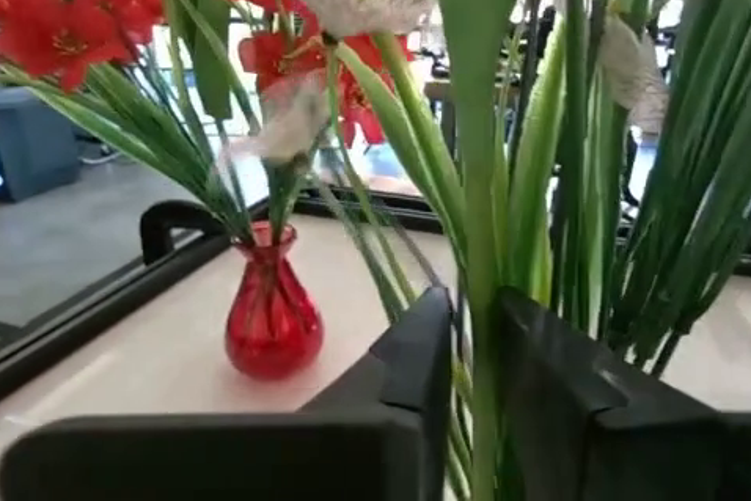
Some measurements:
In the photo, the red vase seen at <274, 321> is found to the left of the gripper.
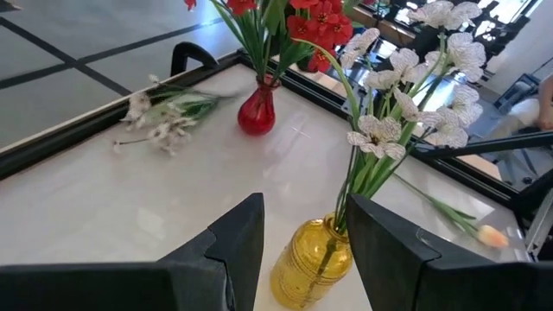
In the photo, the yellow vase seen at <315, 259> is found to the right of the gripper.
